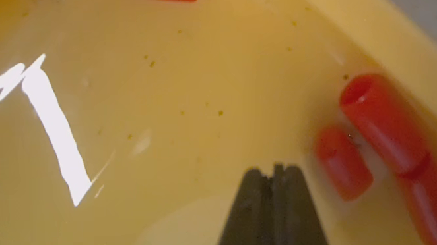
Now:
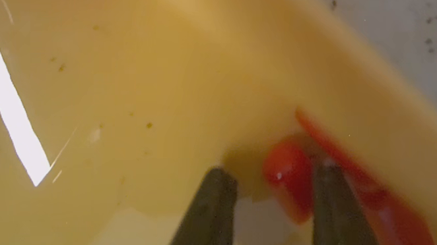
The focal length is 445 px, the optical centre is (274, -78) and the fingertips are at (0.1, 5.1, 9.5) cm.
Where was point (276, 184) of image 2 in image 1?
[329, 165]
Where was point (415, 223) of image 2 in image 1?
out of view
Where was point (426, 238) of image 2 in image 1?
out of view
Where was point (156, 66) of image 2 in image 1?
[226, 65]
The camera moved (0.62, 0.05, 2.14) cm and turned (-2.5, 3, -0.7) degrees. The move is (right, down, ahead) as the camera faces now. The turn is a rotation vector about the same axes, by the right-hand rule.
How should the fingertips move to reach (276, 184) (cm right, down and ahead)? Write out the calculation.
Same point in image 1: (329, 165)
Lens distortion: small
Corrected for the turn = (329, 165) rotated by (2.5, -3, 0.7) degrees = (302, 140)
Parallax in y = 140 − 184 = -44 px
Pixels from centre = 140 − (-78) = 218 px
Depth = (focal length × move down − pixels from centre × move ahead) ÷ parallax = (445 × 0.05 − 218 × 2.14) ÷ (-44) = (22.25 − 466.52) ÷ (-44) = -444.27 ÷ (-44) = 10.1 cm
Right of the camera ≈ 0.0 cm
Down from the camera ≈ 5.6 cm
Offset = (right, down, depth) − fingertips = (0.0, 5.6, 10.1) − (0.1, 5.1, 9.5) = (-0.1, 0.5, 0.6) cm
Would the fingertips close on that exact spot? yes
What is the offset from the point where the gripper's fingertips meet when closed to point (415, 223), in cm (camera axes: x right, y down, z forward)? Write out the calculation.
Same point in image 1: out of view, so can't triangulate
Depth by eye ≈ 10.0 cm
Right of the camera ≈ 3.2 cm
Down from the camera ≈ 6.3 cm
Offset = (right, down, depth) − fingertips = (3.2, 6.3, 10.0) − (0.1, 5.1, 9.5) = (3.1, 1.2, 0.5) cm
Would the fingertips close on that exact spot? maybe
